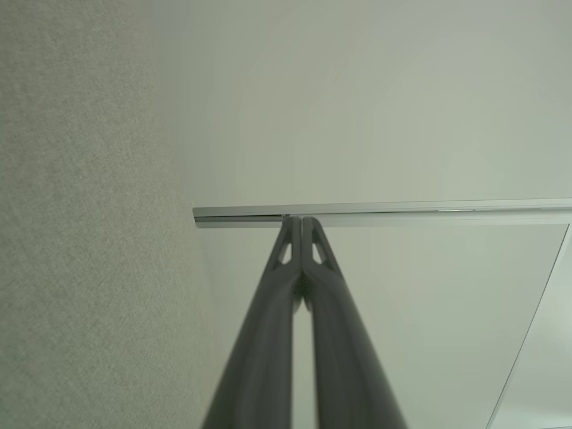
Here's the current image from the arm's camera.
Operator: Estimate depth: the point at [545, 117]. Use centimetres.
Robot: about 58.7 cm
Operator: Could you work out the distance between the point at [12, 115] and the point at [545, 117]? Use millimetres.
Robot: about 858 mm
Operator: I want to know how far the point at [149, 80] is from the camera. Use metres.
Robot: about 0.318 m
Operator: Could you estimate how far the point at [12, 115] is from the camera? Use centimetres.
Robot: about 16.5 cm
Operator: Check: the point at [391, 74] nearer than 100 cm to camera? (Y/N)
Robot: Y
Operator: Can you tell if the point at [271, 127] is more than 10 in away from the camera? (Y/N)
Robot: Y
